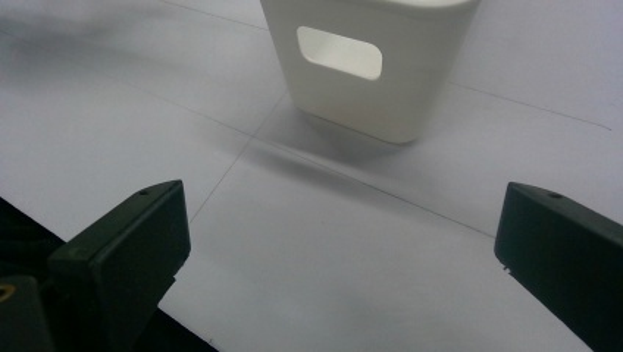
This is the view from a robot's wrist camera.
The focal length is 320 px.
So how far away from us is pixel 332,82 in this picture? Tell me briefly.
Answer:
0.163 m.
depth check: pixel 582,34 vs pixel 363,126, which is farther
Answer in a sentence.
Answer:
Pixel 582,34 is further away.
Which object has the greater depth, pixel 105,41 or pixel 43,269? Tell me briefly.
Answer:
Pixel 105,41, I'd say.
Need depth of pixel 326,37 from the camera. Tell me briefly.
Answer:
0.230 m, roughly.
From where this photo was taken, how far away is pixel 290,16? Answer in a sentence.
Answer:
It's 0.137 m away.
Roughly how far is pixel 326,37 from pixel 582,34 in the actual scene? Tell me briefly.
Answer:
About 0.179 m.
